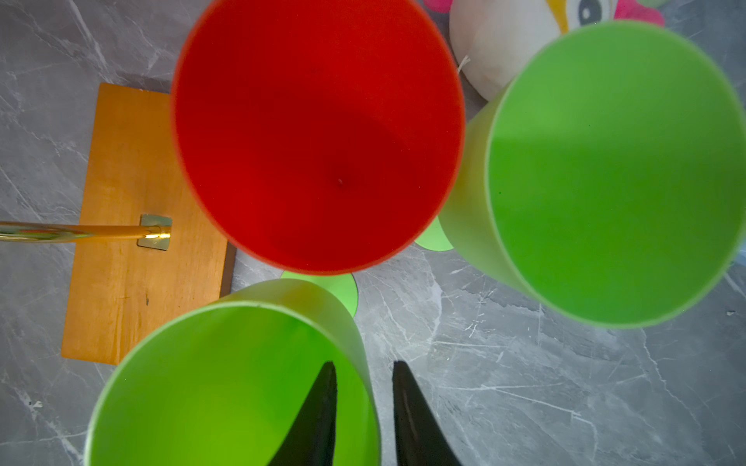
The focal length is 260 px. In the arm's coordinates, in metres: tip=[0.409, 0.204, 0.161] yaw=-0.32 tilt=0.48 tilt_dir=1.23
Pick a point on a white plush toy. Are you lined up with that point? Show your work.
White plush toy: pixel (501, 31)
Going straight down, the gripper lands at: (361, 374)
Gap right in the image ≈ 0.095 m
Gap up in the image ≈ 0.172 m
Image right, in the arm's axes = (cos(yaw), sin(yaw)) = (cos(-0.32), sin(-0.32)) = (0.949, -0.315)
Image up, in the arm's axes = (-sin(yaw), cos(yaw)) = (0.315, 0.949)
Move = gap right × image right + gap up × image up = 0.095 × (0.949, -0.315) + 0.172 × (0.315, 0.949) = (0.144, 0.133) m
Goal = tip + move = (0.409, 0.204) + (0.144, 0.133) = (0.553, 0.337) m
Length of the move = √(0.144² + 0.133²) = 0.196 m
Lined up (within 0.02 m)? 0.196 ≥ 0.02, so no
